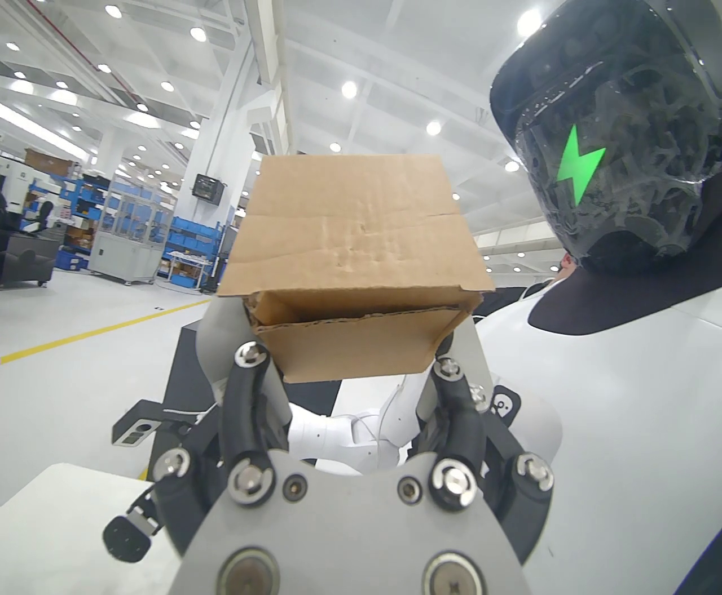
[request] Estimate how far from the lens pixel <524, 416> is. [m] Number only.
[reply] 0.19
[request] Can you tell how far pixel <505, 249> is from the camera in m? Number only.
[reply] 7.77
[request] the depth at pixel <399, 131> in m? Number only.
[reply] 6.30
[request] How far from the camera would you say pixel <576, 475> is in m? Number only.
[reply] 0.16
